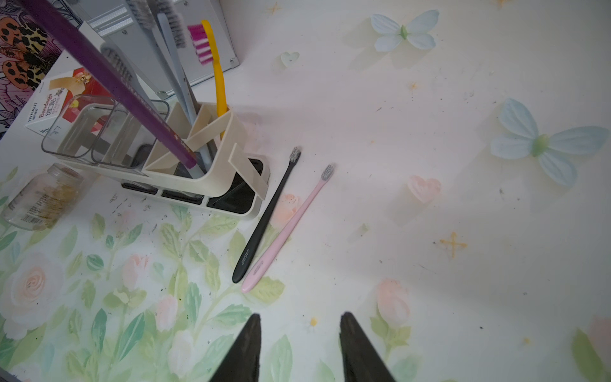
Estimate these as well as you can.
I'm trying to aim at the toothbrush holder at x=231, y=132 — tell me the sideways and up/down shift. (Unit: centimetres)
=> 6.8cm to the left / 4.9cm up
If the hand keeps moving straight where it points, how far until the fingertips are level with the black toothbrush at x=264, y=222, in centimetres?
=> 17.7cm
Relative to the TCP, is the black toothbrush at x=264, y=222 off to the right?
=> no
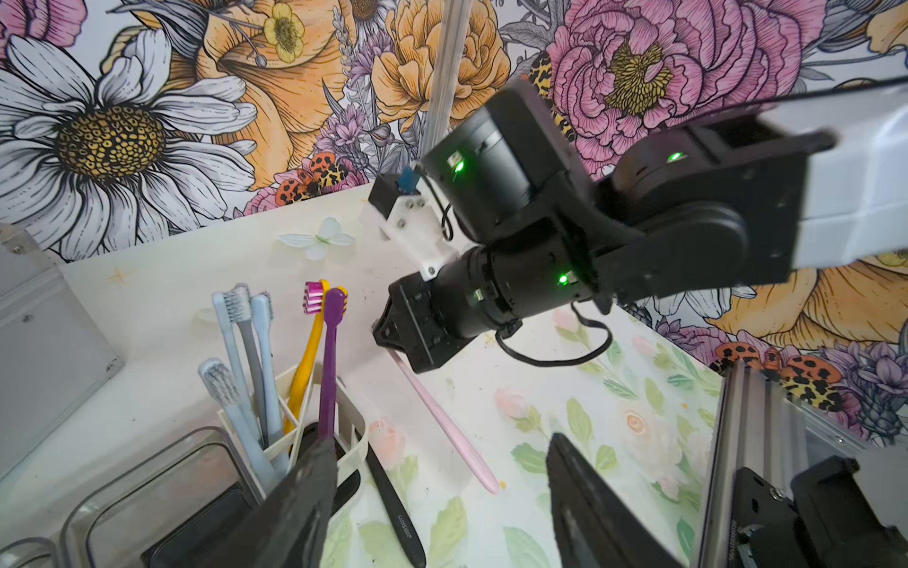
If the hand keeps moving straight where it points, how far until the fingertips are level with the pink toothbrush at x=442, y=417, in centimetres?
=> 18.5cm
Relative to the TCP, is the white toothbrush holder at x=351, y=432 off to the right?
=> no
